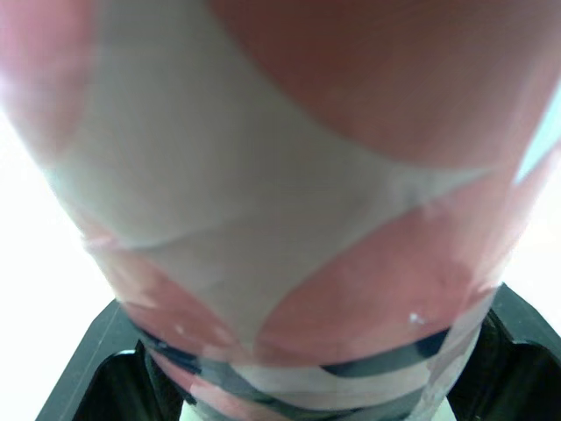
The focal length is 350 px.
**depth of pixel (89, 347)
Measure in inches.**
2.5

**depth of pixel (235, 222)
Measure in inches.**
2.0

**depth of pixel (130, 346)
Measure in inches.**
2.4

